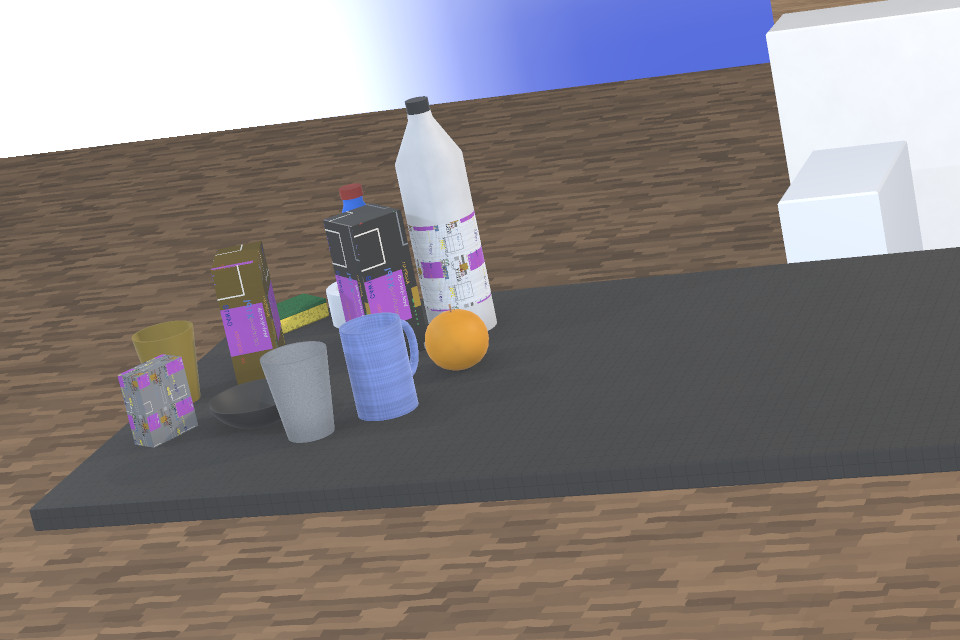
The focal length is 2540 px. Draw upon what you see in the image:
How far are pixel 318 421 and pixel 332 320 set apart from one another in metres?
0.487

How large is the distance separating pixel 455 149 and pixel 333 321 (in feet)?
1.136

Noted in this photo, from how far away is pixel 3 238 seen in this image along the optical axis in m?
7.446

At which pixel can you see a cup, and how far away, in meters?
[301,389], 2.983 meters

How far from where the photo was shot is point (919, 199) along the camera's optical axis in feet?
15.647

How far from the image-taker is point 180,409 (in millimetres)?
3127

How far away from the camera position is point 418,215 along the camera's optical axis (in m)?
3.239

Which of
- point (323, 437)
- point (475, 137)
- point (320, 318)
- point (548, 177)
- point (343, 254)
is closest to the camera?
point (323, 437)

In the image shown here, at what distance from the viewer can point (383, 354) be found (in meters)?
3.009

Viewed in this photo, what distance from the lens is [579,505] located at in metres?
4.540

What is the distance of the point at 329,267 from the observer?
642.0 cm

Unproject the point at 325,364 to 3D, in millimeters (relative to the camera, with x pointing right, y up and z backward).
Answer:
(-182, -53, -2998)

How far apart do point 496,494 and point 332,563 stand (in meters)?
1.764

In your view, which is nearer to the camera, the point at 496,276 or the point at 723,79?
the point at 496,276

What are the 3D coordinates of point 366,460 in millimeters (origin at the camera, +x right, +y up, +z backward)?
(-130, -161, -2908)

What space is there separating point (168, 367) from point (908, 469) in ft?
3.152

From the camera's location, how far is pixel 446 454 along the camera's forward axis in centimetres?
287.5

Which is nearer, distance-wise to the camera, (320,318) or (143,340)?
(143,340)
